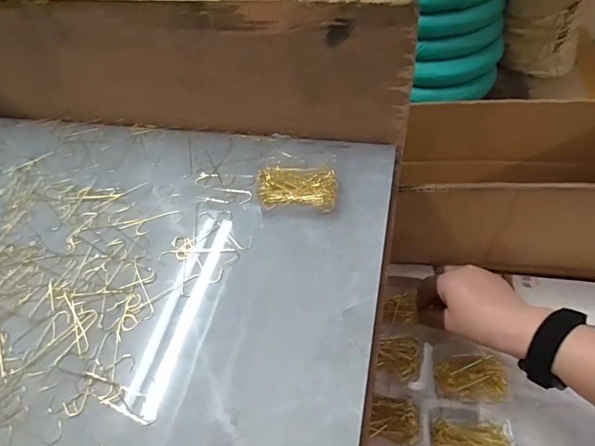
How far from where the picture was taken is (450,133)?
44.95 inches

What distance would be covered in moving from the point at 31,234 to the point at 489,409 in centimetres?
49.7

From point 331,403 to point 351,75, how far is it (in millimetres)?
278

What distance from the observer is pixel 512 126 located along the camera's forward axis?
1.04 metres

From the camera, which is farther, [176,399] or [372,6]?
[372,6]

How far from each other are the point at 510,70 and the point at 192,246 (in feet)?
5.75

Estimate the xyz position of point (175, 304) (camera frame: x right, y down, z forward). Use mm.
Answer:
(-98, 66, 351)

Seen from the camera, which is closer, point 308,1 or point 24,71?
point 308,1

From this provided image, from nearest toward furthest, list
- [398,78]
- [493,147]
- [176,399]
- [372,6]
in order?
[176,399], [372,6], [398,78], [493,147]

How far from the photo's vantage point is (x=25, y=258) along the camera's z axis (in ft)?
1.29

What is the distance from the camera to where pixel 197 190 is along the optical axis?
429mm

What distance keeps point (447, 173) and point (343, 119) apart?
863 mm

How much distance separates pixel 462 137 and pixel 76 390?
1.07 meters

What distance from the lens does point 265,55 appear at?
0.40 meters

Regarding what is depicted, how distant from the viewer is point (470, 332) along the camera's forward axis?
0.41 m

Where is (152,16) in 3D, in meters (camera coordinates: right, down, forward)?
(-0.128, -0.183, 0.384)

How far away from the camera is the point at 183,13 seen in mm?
377

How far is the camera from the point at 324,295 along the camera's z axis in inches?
13.33

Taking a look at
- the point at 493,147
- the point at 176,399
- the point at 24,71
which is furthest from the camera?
the point at 493,147

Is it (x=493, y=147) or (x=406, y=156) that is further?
(x=406, y=156)

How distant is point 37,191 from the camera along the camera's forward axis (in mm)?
453

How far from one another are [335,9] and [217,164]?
18.6cm

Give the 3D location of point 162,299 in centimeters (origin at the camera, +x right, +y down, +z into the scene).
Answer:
(-11.0, 6.3, 35.5)
